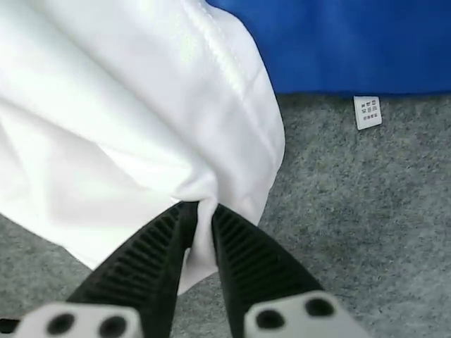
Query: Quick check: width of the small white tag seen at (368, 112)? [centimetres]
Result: 1.3 centimetres.
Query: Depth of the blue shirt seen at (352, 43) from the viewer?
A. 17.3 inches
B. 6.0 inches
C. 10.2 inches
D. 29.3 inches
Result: B.
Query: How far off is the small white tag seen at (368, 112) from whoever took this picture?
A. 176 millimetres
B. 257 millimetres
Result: A.
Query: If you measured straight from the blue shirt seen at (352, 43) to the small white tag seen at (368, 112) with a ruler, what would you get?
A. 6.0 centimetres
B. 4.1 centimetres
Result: B.
